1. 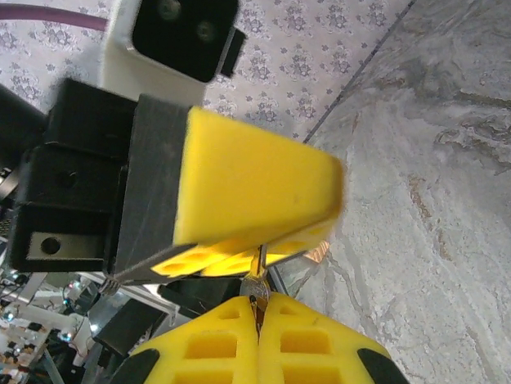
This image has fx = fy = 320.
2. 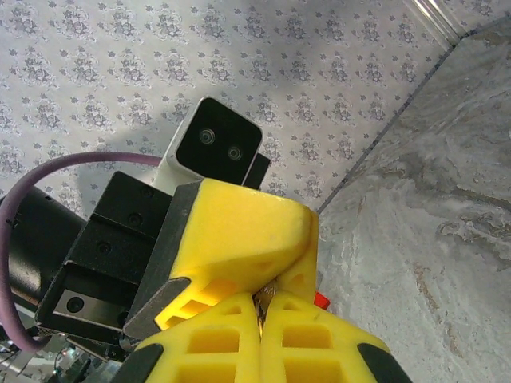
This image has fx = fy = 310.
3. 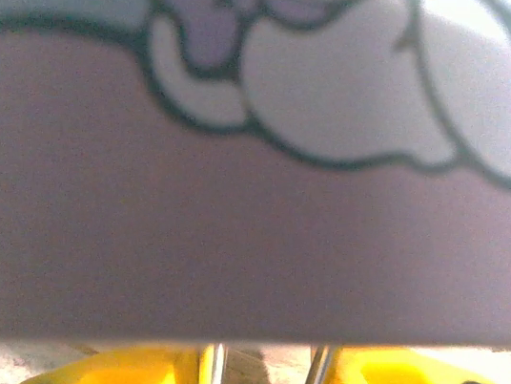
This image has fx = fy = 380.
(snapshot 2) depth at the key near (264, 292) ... 9.0 centimetres
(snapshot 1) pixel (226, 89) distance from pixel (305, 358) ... 63.1 centimetres
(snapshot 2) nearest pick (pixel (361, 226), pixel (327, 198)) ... pixel (361, 226)
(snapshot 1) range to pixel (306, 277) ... 43.0 centimetres
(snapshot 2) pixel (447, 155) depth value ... 46.4 centimetres
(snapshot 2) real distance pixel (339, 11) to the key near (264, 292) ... 73.8 centimetres
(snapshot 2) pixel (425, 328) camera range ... 31.7 centimetres
